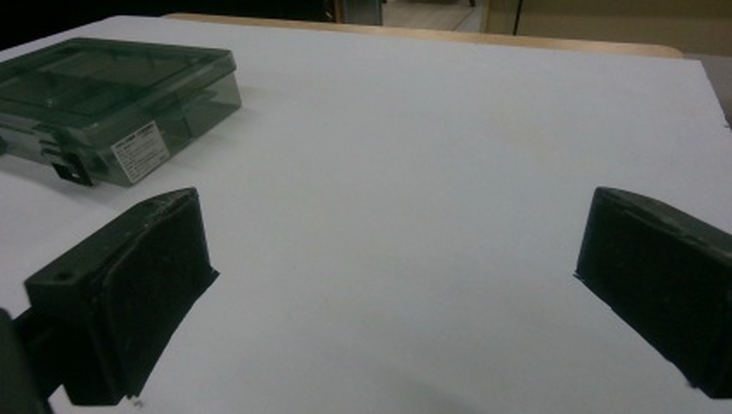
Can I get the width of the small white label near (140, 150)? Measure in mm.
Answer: Somewhere near 32 mm.
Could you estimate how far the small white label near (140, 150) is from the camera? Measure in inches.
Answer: It's roughly 9.8 in from the lens.
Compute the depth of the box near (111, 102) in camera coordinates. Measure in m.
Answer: Around 0.245 m.
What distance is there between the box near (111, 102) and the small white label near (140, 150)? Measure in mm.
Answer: Best guess: 36 mm.
